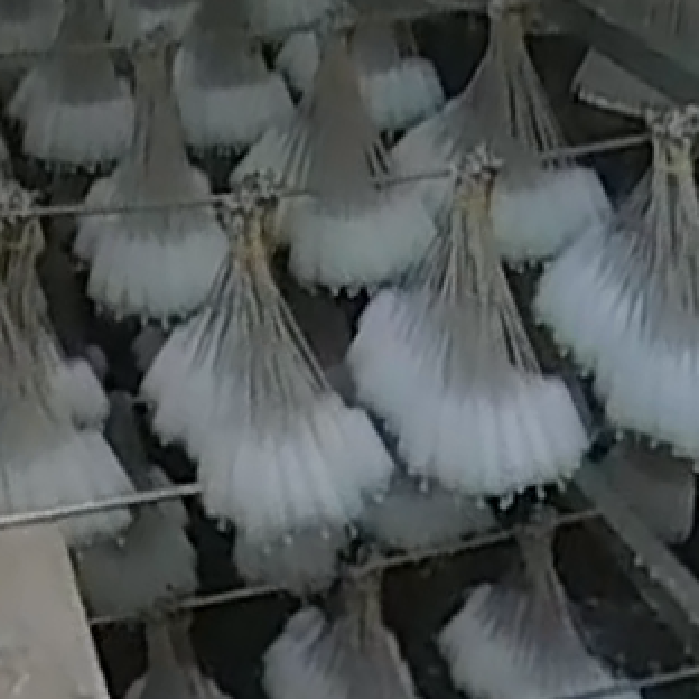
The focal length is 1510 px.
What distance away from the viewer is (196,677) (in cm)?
121.9

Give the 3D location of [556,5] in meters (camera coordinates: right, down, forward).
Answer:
(0.160, -0.265, 1.168)

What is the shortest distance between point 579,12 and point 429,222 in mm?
200

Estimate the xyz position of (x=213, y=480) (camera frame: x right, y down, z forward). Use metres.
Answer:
(-0.080, 0.077, 0.902)

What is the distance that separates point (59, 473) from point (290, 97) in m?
0.565

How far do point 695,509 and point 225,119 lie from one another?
0.519m

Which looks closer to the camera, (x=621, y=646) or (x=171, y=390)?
(x=171, y=390)

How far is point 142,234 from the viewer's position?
1070 millimetres

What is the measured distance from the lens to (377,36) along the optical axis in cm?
126.2

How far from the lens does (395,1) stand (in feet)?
4.713

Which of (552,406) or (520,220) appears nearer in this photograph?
(552,406)

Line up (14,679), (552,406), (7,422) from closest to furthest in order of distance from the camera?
(14,679), (7,422), (552,406)

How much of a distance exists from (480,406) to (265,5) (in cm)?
69.1

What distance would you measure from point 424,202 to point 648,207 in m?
0.170

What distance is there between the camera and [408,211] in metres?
1.116

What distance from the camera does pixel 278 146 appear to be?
1.204m

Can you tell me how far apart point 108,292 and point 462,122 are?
1.091 ft

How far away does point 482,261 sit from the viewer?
89.0 cm

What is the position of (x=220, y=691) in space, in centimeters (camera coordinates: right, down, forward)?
(-10.4, 27.0, 123.7)

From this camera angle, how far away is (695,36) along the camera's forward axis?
50.20 inches

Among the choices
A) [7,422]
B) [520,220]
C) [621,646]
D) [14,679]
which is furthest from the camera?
[621,646]

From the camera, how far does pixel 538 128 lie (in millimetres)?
1166

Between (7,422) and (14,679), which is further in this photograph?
(7,422)
